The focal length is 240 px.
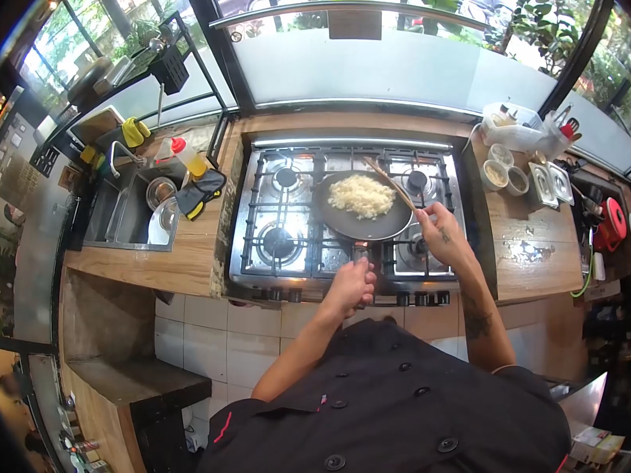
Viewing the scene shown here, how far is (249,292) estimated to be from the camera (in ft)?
3.013

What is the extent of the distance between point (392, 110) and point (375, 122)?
83mm

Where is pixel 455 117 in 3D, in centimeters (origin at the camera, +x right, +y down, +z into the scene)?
(53.0, -46.3, 73.7)

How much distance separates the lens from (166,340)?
155.5 cm

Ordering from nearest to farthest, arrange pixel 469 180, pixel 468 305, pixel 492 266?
pixel 468 305
pixel 492 266
pixel 469 180

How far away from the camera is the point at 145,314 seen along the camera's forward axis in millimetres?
1695

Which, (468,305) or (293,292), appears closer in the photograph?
(468,305)

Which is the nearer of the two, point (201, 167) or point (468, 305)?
point (468, 305)

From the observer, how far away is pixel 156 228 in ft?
3.063

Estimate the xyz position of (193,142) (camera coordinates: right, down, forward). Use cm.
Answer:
(-52.4, -40.1, 89.0)

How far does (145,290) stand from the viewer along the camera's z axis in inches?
63.79

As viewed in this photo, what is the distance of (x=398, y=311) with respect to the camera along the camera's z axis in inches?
55.39

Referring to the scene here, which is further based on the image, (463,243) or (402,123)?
(402,123)

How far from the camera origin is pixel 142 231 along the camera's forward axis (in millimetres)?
953

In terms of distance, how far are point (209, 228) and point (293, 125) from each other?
1.593ft

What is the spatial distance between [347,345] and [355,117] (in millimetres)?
757

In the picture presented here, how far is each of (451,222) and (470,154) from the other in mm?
598

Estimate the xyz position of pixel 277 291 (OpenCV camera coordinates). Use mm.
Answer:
(-130, 184, 804)

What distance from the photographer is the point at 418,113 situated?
2.517 feet

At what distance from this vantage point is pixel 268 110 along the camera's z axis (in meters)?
0.846

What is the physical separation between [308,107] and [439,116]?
1.640 feet

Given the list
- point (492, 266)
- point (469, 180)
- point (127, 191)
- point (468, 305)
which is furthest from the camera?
point (127, 191)

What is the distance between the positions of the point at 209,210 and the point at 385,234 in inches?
22.74
